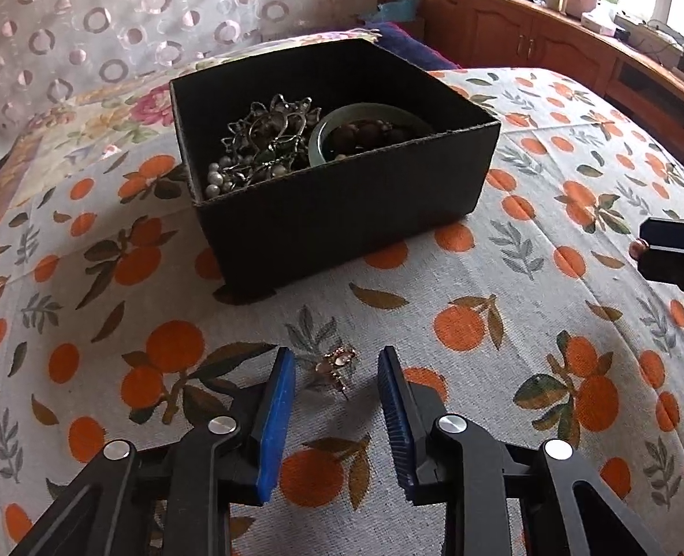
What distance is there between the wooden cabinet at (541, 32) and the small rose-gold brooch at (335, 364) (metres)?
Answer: 1.516 meters.
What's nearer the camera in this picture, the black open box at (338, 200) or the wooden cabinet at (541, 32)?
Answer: The black open box.
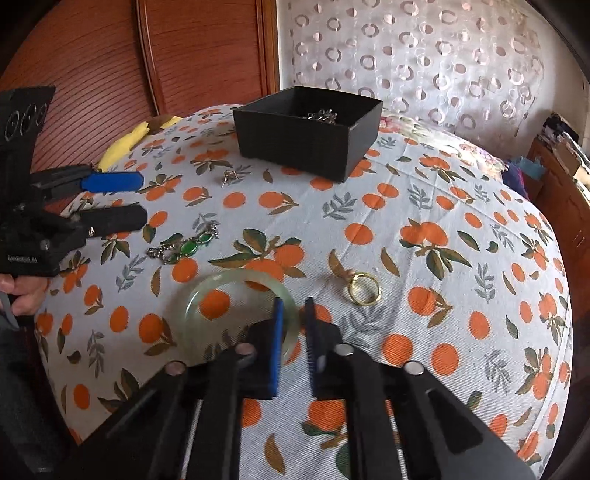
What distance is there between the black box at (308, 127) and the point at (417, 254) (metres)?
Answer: 0.134 meters.
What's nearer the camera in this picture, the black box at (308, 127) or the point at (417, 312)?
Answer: The point at (417, 312).
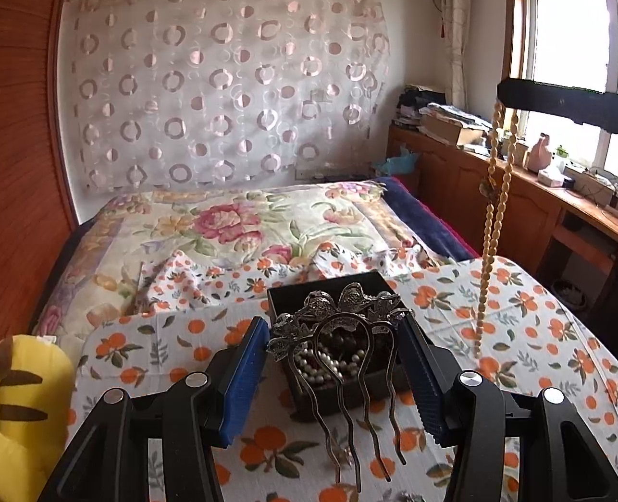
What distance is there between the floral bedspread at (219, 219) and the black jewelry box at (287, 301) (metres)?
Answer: 0.897 meters.
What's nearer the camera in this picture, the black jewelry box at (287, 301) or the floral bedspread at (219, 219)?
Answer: The black jewelry box.
